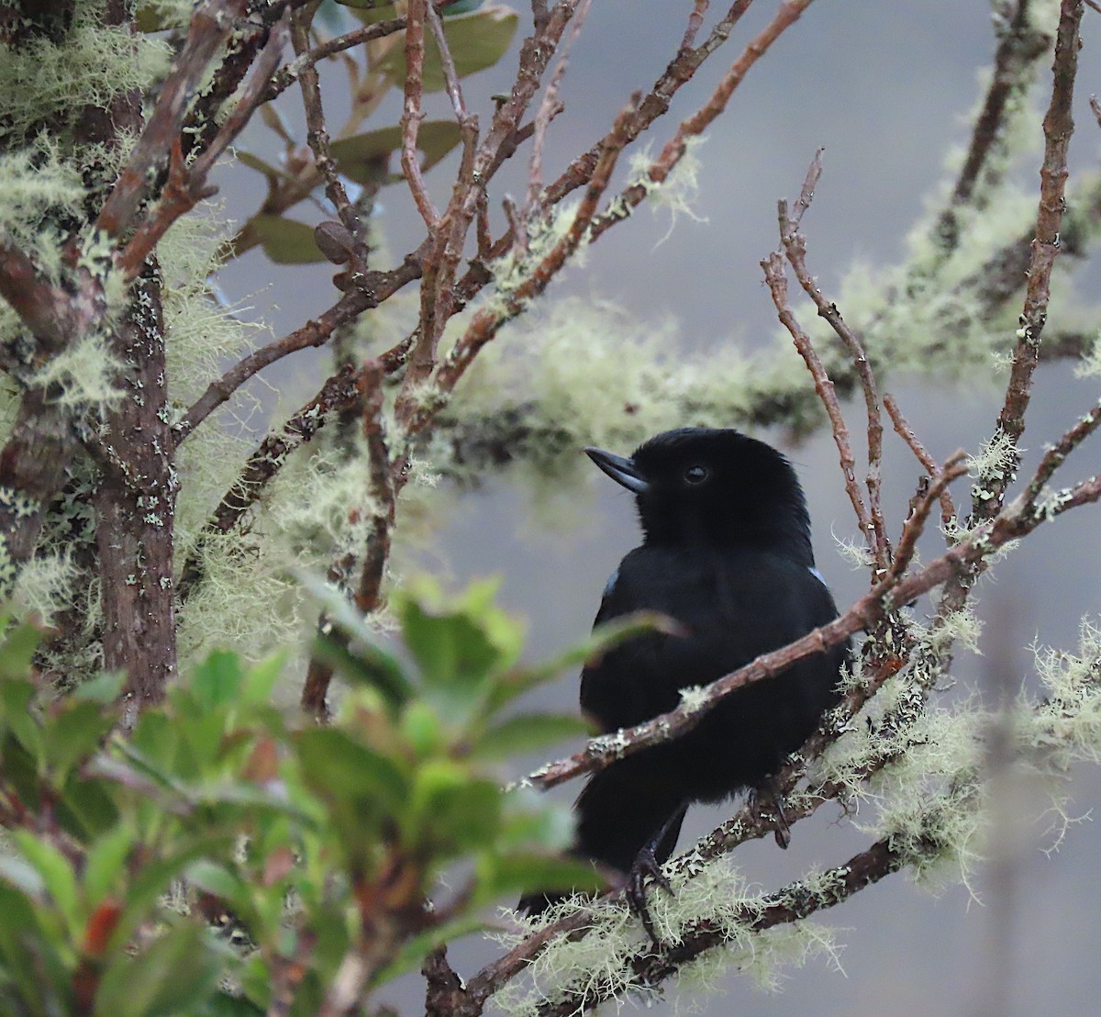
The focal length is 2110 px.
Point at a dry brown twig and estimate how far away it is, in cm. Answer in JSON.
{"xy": [859, 361], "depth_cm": 42.3}
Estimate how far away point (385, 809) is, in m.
0.27
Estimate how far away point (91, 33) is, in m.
0.40
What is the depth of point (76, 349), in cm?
35.4
